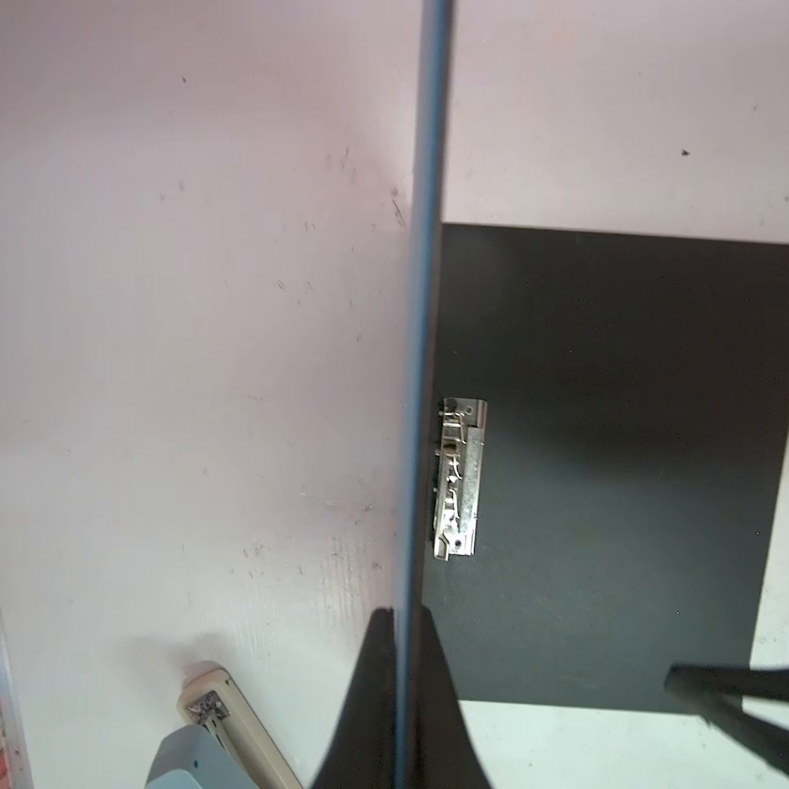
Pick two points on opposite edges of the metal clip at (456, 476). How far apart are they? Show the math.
Physical span ≈ 10.1 cm
Opposite edges: (450, 554), (464, 398)
Apparent span = sqrt((464 - 450)^2 + (554 - 398)^2) = 157 px
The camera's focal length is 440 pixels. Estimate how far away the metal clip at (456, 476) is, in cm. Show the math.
Distance = focal length * physical span / apparent span = 440 * 10.1 / 157 = 28.3 cm
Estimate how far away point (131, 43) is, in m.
0.273
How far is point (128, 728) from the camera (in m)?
0.327
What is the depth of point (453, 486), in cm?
29.5
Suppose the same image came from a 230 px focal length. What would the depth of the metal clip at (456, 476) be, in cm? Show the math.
Distance = focal length * physical span / apparent span = 230 * 10.1 / 157 = 14.8 cm
